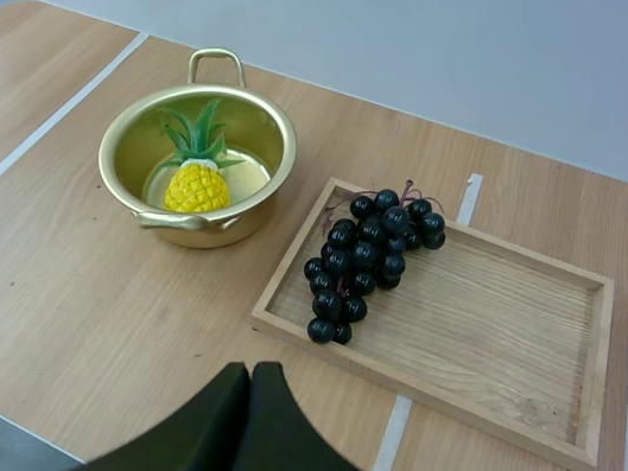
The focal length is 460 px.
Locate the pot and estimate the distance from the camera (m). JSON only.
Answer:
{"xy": [196, 224], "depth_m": 0.329}

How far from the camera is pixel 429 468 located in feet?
1.042

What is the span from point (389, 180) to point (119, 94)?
33.2 centimetres

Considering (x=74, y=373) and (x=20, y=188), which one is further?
(x=20, y=188)

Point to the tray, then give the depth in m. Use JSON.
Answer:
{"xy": [502, 323], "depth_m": 0.377}

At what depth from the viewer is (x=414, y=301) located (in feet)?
1.264

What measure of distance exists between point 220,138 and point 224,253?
10.3cm

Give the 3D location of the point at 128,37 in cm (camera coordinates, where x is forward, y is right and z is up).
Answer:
(60.5, -24.2, 25.8)

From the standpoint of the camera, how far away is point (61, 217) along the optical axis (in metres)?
0.435

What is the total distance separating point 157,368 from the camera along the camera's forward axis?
353mm

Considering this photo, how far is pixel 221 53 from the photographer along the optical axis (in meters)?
0.441

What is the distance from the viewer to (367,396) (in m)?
0.345

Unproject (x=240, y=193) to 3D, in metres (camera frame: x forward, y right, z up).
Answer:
(0.445, -0.071, 0.039)

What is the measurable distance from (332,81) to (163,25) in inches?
9.26

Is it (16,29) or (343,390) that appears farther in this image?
(16,29)

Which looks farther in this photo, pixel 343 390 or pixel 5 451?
pixel 5 451

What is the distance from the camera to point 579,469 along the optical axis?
311mm

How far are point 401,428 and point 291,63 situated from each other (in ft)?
1.377

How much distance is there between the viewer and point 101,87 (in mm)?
547
